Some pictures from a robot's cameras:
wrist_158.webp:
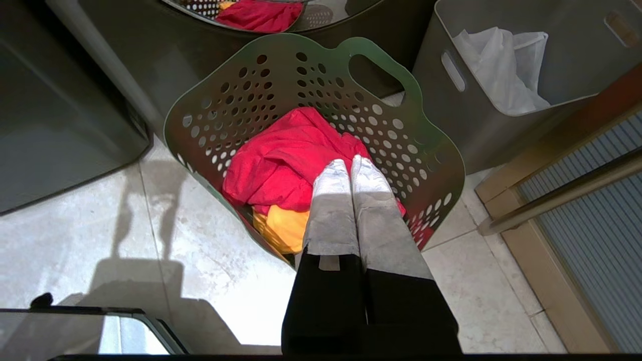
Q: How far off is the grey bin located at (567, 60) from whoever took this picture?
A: About 71.5cm
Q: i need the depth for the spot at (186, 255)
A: About 65.9cm
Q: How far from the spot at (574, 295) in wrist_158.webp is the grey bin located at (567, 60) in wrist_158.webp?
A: About 50.4cm
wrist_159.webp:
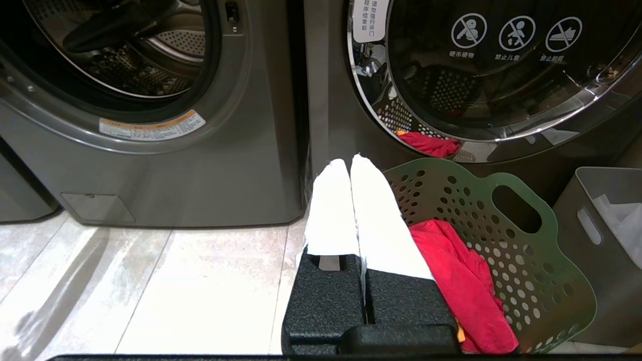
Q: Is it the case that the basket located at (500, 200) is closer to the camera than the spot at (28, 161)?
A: Yes
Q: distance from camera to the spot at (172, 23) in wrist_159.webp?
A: About 99.0cm
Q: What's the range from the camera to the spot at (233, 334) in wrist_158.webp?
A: About 60.9cm
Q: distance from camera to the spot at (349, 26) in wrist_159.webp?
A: About 51.1cm
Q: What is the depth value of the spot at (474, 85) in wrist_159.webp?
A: About 58.5cm
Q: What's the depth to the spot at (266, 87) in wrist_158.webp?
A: About 58.1cm
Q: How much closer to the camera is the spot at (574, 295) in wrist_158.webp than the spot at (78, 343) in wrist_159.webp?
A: 9.2cm
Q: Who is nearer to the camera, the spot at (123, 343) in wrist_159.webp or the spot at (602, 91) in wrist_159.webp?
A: The spot at (602, 91) in wrist_159.webp
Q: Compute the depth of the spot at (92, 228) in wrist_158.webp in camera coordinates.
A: About 66.5cm
